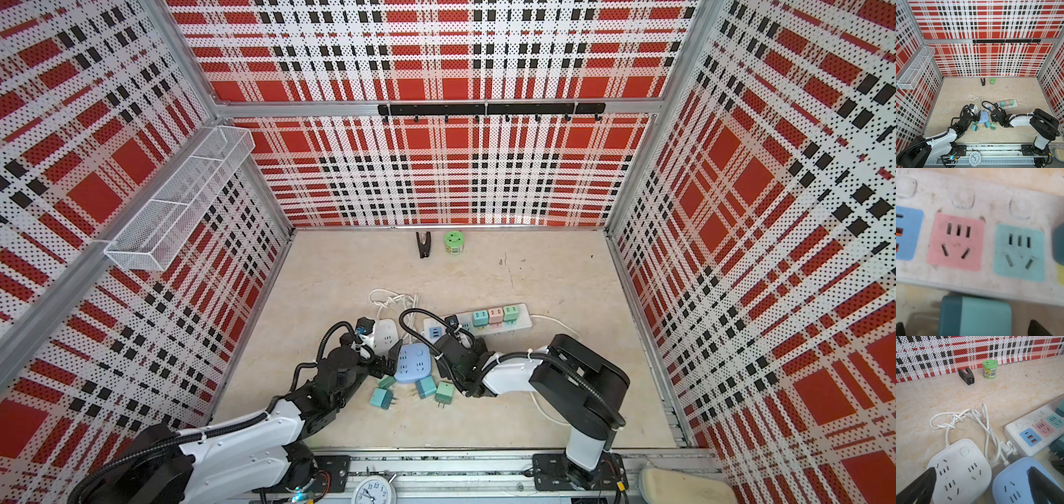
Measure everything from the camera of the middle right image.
* **gripper opening for the free pink socket @ (x=956, y=242):** 34mm.
